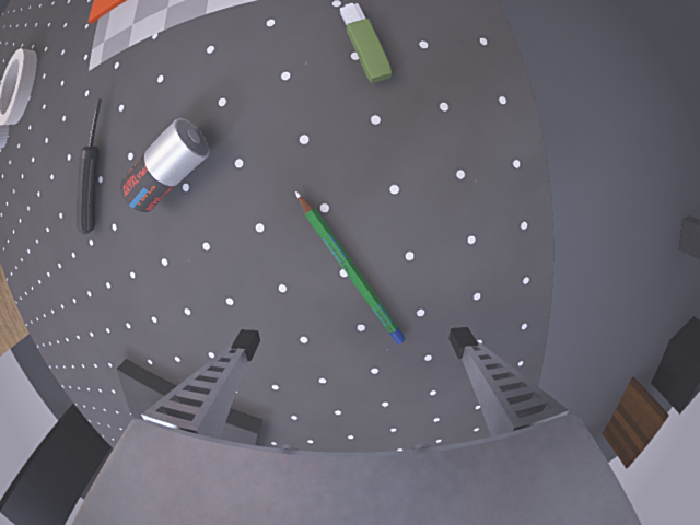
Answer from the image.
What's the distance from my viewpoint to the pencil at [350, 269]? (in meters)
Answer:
It's roughly 0.17 m from the lens.
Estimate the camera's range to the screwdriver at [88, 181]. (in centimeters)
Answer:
I'd estimate 14 cm.
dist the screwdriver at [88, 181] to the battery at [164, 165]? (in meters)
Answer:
Around 0.11 m, point to point.
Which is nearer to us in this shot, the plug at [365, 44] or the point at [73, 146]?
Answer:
The plug at [365, 44], I think.
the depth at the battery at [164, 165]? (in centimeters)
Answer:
It's roughly 13 cm from the lens.
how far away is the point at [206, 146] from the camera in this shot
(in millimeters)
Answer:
Somewhere near 149 mm.
